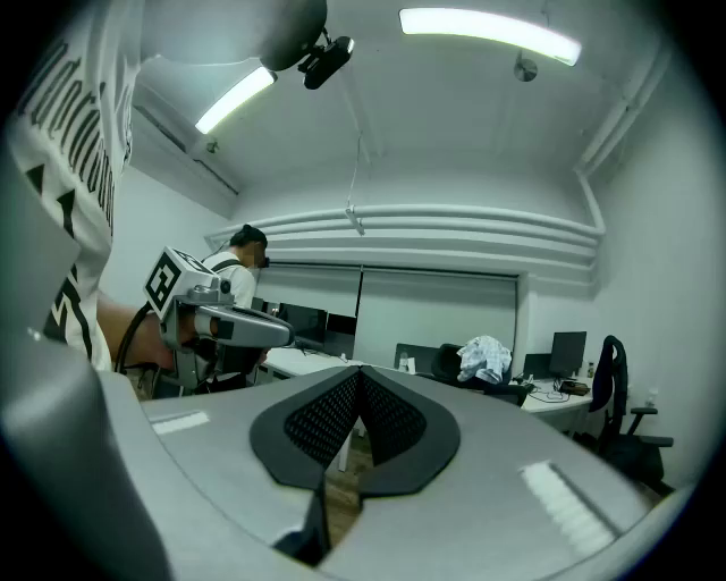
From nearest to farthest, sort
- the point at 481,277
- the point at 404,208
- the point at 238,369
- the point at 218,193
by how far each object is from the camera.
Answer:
the point at 238,369, the point at 404,208, the point at 481,277, the point at 218,193

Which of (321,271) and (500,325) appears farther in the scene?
(321,271)

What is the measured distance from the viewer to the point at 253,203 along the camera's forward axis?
7.993 ft

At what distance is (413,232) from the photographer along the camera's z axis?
63.11 inches

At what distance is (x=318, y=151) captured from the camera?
1.92 meters

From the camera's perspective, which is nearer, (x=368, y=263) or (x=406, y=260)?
(x=406, y=260)

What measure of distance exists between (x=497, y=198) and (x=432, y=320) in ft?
4.87

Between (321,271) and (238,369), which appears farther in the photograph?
(321,271)

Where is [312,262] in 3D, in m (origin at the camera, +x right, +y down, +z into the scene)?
(-0.663, -0.315, 2.166)

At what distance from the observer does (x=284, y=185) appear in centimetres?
227.7

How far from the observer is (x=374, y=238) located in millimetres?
1687

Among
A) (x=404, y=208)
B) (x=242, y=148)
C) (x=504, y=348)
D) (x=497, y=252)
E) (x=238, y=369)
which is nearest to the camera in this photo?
(x=238, y=369)

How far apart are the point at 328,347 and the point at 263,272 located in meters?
1.67

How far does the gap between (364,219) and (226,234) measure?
6.540 feet

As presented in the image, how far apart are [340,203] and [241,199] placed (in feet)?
7.33

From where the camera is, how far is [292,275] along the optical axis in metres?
2.28

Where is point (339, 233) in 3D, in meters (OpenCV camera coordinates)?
(-0.265, -0.597, 1.849)

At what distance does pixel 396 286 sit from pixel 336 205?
3.874ft

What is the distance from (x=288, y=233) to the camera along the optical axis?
177.3 centimetres

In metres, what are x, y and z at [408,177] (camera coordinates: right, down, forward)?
(0.514, -1.241, 1.723)

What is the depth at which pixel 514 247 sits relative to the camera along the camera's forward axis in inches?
51.87

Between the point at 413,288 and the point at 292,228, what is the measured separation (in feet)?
4.80

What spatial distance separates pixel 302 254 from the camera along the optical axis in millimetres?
2048
